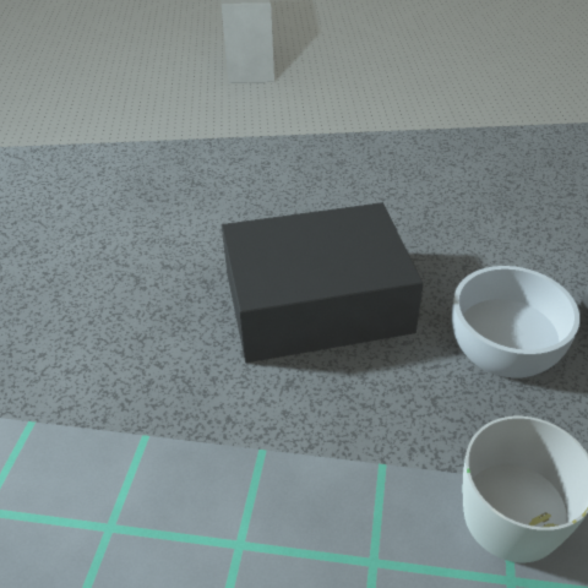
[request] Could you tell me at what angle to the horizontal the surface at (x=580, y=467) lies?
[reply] 86 degrees
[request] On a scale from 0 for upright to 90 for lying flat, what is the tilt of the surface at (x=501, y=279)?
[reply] 4 degrees
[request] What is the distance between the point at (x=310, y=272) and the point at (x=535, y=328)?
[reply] 11.1 centimetres
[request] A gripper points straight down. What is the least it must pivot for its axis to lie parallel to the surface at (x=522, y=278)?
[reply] 3 degrees
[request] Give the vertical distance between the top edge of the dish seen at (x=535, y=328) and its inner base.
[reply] 1.8 centimetres
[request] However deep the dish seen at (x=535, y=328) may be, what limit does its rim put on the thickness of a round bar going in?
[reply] 5.2 centimetres
